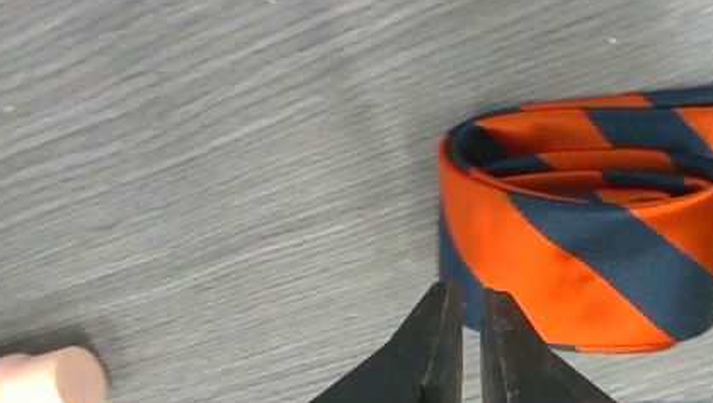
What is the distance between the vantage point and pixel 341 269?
9.26 inches

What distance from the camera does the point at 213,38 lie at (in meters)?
0.22

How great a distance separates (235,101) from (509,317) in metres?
0.13

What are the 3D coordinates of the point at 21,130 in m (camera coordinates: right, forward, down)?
(-0.103, 0.249, -0.022)

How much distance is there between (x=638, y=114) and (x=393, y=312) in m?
0.10

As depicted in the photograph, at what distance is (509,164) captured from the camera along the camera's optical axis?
200mm

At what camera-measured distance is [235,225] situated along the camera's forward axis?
0.24 metres

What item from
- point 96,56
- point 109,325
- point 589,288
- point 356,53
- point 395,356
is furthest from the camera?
point 109,325

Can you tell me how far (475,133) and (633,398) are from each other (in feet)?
0.34

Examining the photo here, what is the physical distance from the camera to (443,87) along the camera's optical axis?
0.690 ft

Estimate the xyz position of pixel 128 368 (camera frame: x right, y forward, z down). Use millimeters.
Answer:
(-76, 266, 57)

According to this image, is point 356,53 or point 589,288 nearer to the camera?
point 589,288

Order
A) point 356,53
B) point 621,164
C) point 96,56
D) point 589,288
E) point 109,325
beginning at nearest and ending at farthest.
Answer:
1. point 589,288
2. point 621,164
3. point 356,53
4. point 96,56
5. point 109,325

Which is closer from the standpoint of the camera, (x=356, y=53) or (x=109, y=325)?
(x=356, y=53)

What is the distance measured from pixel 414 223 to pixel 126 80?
96mm

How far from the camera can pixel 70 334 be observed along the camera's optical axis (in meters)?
0.27

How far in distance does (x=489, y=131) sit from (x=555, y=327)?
55mm

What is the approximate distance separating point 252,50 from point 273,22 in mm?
10

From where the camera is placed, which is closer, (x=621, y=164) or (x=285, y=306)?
(x=621, y=164)

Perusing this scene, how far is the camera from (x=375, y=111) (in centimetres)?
21.8

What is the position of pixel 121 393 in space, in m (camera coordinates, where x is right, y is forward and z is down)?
(-0.080, 0.270, 0.067)

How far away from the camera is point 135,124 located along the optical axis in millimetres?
238

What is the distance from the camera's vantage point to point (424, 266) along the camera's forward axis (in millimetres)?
228
